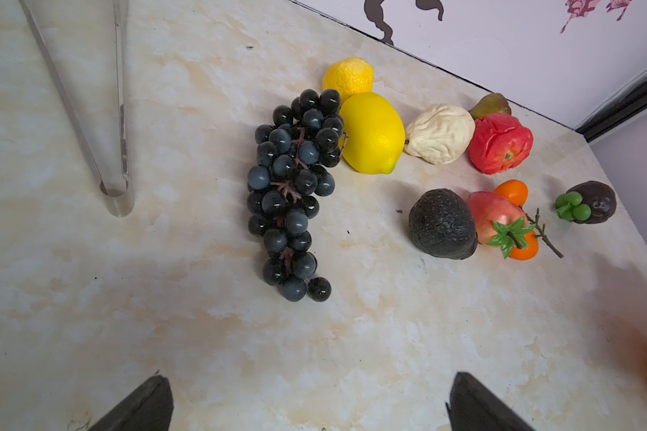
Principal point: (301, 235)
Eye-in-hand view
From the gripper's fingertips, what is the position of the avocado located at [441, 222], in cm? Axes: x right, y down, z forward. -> (12.0, -5.4, 16.8)
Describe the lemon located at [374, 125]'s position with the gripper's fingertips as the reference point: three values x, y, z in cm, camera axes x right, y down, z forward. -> (6.1, -13.6, 17.5)
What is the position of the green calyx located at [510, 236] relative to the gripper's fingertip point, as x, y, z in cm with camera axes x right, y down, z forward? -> (21.8, -3.9, 22.0)
